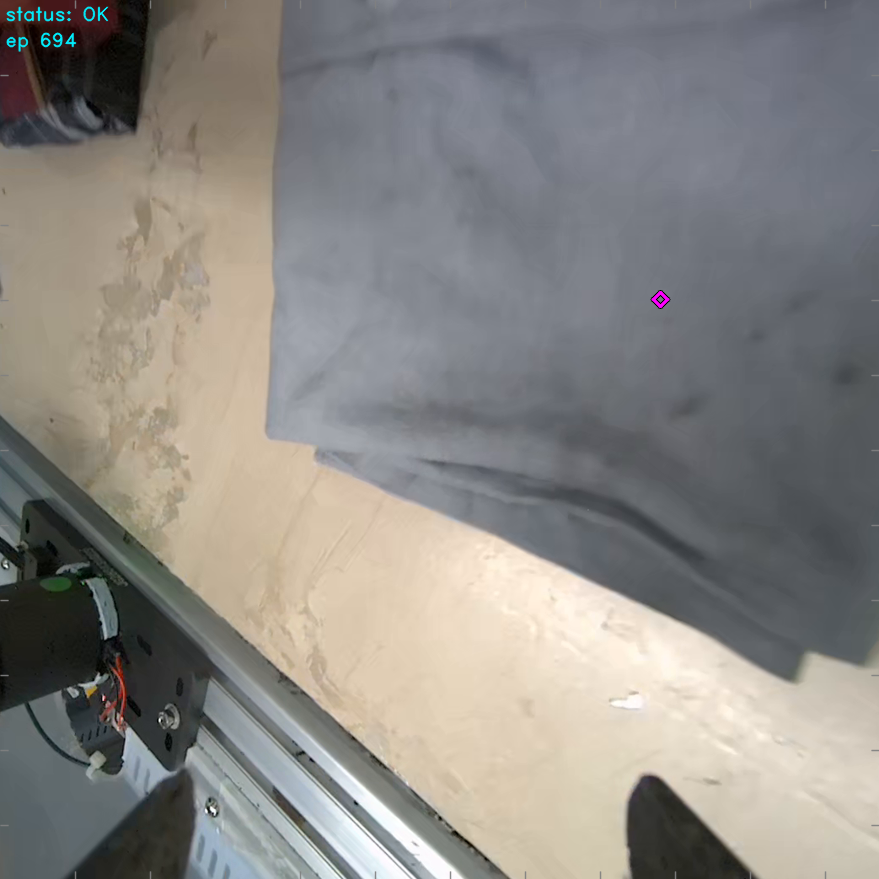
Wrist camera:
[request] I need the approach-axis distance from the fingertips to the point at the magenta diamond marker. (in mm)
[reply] About 72 millimetres.
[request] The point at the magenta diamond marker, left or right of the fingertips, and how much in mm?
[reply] 59 millimetres right.
